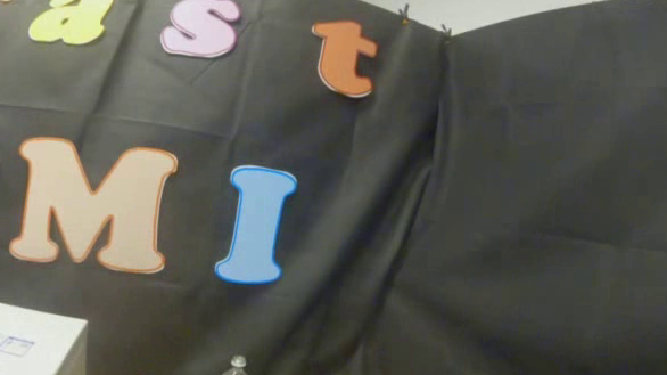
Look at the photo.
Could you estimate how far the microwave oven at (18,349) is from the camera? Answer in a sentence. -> It's about 32.8cm away.
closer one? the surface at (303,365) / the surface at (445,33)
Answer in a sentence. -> The surface at (303,365) is closer to the camera.
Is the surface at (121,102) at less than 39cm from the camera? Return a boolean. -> False
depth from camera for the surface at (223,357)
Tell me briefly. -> Around 78.6cm.
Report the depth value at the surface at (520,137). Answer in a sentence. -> I'd estimate 74.9cm.
